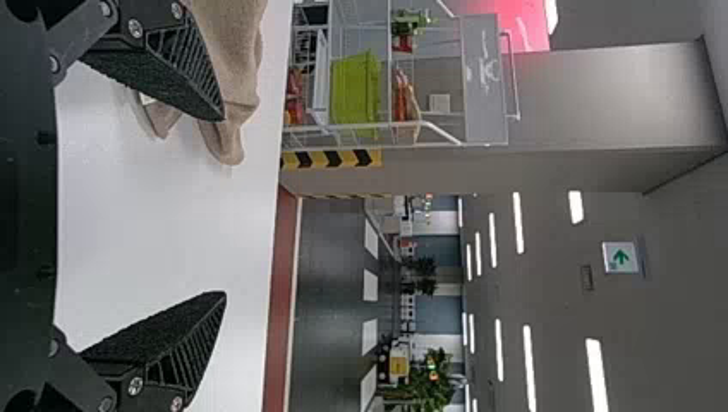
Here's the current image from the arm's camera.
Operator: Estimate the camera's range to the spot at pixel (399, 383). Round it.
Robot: That's 814 cm.
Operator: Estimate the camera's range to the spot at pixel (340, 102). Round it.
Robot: That's 165 cm.
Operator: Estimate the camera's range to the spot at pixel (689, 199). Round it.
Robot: That's 232 cm.
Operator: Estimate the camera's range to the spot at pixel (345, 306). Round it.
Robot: That's 507 cm.
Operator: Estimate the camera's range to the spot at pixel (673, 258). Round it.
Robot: That's 248 cm.
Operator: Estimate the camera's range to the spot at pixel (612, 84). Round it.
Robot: That's 217 cm.
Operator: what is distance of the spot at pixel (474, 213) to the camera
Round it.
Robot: It's about 1054 cm away.
